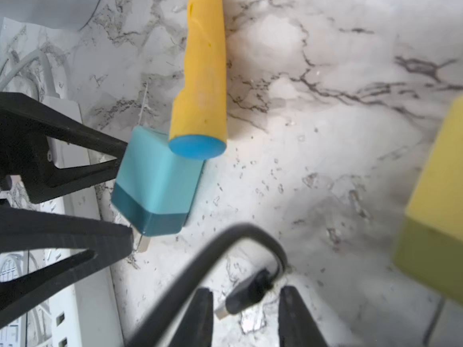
Does the right half of the photo contain less or more of the white power strip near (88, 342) than the left half? -> less
For the white power strip to stay on its side of the gripper but get farther away, must it move left or right in the camera's view? -> left
With y measured upward from the image's bottom edge, which of the teal charger or the white power strip comes first when sorting by y descending? -> the teal charger
